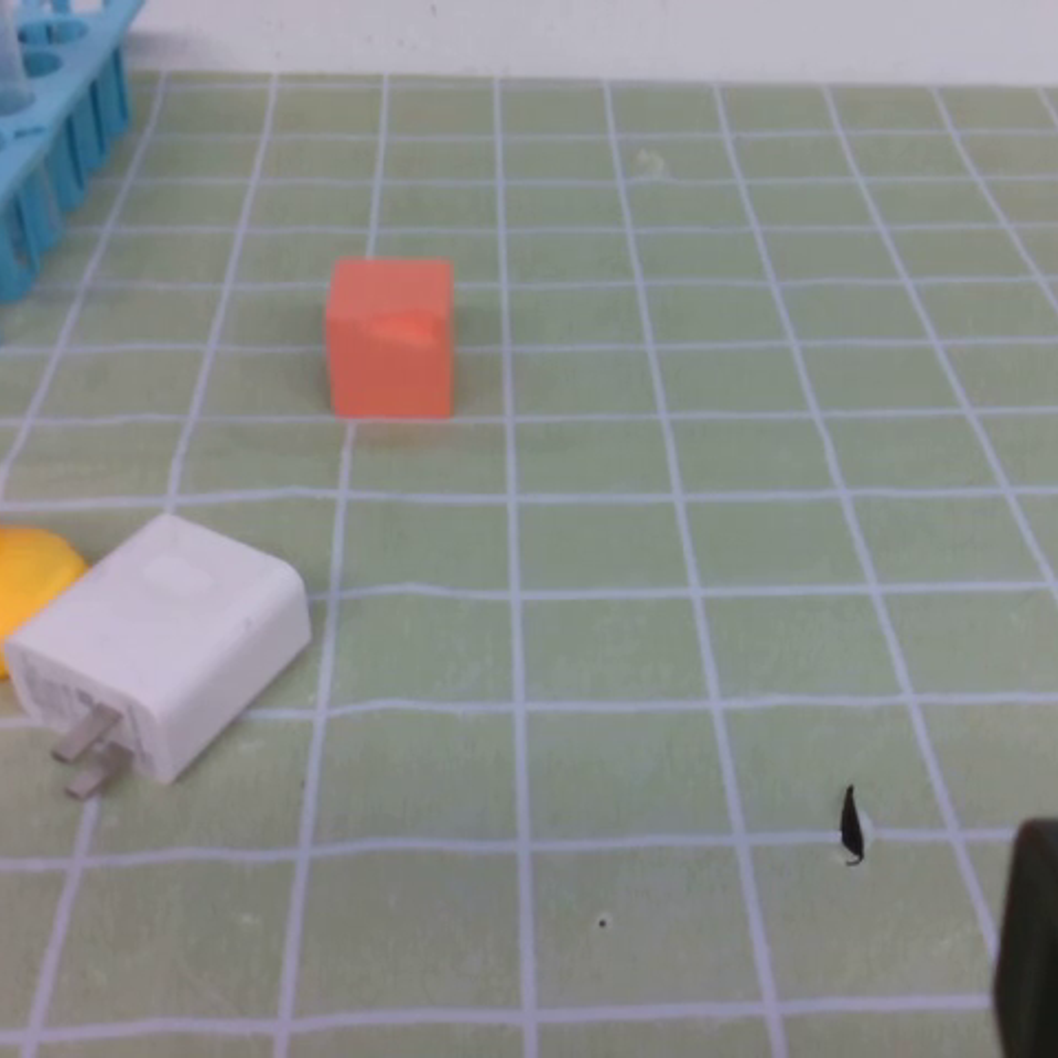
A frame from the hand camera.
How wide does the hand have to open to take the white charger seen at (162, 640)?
Around 6.7 centimeters.
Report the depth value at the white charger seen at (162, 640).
Around 31.3 centimeters.
